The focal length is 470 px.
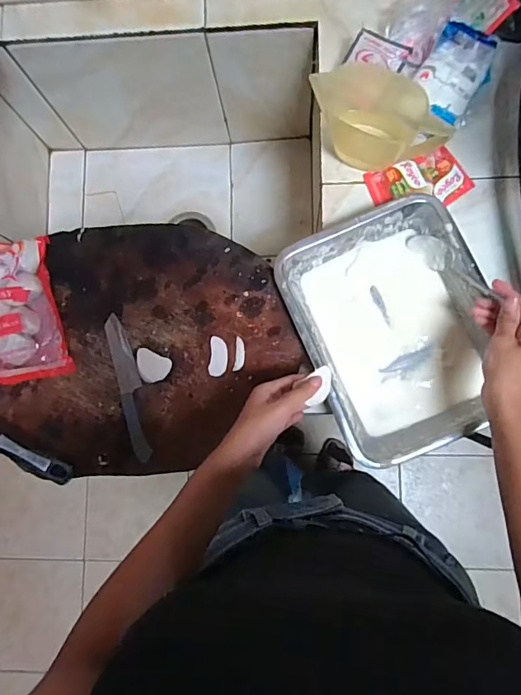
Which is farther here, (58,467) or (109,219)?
(109,219)

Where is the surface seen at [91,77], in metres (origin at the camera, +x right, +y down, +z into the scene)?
(-0.276, -0.441, 0.771)

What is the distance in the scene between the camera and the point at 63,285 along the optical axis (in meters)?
0.60

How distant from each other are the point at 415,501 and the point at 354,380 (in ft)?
2.85

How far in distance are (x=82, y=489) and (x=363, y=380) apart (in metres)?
1.05

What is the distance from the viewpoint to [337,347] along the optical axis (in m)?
0.58

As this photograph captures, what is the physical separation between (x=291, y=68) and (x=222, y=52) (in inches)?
4.26

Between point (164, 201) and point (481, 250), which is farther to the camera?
point (164, 201)

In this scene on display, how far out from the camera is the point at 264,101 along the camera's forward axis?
80.2cm

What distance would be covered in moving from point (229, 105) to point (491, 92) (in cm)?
42.0

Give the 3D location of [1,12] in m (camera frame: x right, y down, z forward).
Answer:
(-0.375, -0.483, 0.682)

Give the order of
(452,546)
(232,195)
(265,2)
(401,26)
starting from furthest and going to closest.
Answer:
(452,546) > (232,195) > (265,2) > (401,26)

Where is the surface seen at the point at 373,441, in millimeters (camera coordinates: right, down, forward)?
(134, 110, 556)

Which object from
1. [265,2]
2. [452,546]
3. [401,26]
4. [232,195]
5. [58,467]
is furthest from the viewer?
[452,546]

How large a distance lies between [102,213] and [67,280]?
39.0 centimetres

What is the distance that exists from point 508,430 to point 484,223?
0.28 meters

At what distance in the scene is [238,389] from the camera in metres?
0.57

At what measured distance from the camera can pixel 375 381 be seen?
57.8cm

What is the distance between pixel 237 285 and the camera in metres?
0.58

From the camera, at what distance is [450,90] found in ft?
1.88

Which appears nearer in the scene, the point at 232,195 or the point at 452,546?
the point at 232,195

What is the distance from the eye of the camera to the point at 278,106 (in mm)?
809

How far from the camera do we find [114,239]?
1.986 ft
